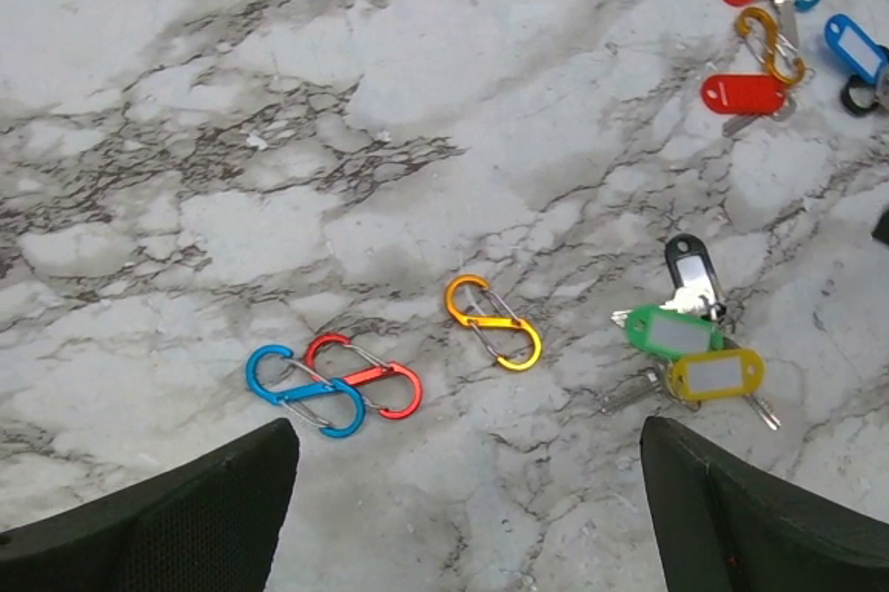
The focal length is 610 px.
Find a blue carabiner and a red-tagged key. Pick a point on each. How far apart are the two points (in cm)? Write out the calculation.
Blue carabiner: at (327, 387), depth ≈ 24.2 cm
Red-tagged key: at (727, 93), depth ≈ 32.1 cm
Difference across the image ≈ 24.5 cm
Depth difference = 32.1 - 24.2 = 7.9 cm
Total distance = √(difference across the image² + depth difference²) = √(24.5² + 7.9²) = 25.7 cm
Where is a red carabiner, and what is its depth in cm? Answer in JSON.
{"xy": [381, 370], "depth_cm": 25.2}
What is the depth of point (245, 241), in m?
0.254
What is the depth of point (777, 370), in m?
0.300
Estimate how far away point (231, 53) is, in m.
0.267
